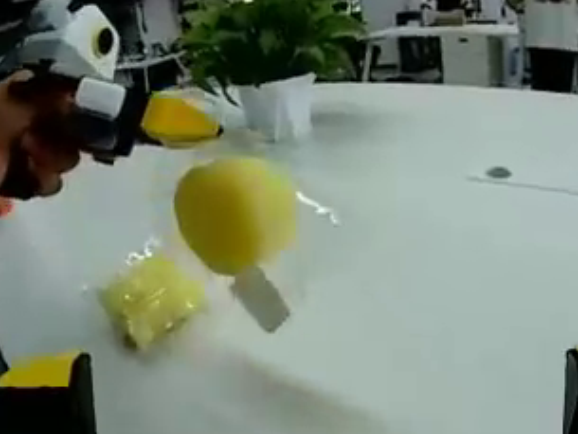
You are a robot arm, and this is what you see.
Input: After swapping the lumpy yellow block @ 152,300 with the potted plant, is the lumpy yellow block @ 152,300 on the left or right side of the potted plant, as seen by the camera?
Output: right
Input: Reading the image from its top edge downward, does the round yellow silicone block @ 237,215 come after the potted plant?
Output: yes
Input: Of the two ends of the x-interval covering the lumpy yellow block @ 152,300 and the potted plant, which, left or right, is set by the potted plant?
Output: right
